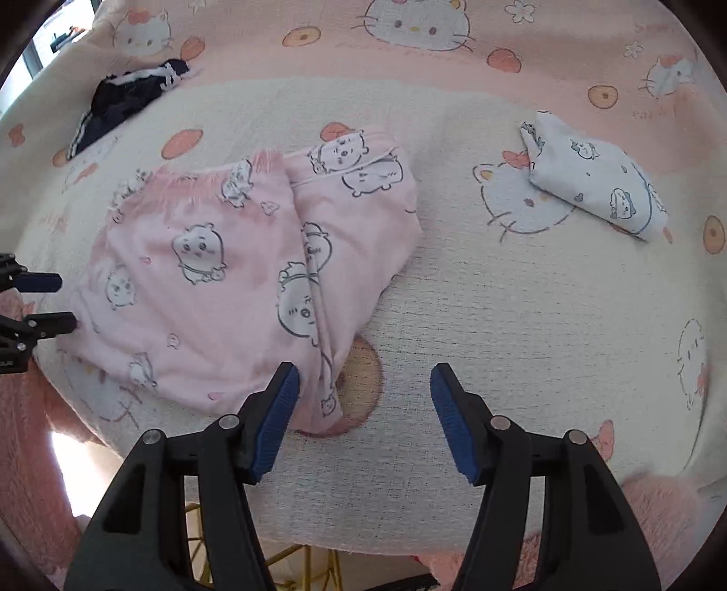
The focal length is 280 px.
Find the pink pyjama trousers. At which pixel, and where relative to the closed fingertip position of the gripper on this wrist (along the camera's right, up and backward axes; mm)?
[218,282], offset (-81, 47, -17)

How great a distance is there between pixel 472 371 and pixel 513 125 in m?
0.29

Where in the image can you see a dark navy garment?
(127, 100)

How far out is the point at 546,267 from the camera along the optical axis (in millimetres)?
181

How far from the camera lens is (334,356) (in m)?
0.14

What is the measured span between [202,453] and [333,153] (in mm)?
190

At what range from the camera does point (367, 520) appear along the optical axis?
0.12m

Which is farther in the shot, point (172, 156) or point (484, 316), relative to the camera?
point (172, 156)

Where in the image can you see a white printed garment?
[595,182]

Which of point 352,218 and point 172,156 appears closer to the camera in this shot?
point 352,218

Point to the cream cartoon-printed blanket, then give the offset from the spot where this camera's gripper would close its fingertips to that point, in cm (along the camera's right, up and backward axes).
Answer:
[500, 318], offset (9.3, 2.4, -4.0)

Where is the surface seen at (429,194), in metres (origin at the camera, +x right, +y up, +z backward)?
(0.056, 0.084, -0.207)

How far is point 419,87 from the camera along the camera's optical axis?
0.27m

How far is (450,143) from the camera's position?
0.23 metres

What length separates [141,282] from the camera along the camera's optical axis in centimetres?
13.9

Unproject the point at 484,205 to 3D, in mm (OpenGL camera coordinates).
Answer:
(103, 78, -204)

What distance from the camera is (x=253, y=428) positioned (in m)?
0.08

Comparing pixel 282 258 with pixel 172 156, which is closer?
pixel 282 258

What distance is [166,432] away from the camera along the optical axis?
139 mm

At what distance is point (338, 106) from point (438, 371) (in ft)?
0.95

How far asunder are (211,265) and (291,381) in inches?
3.54
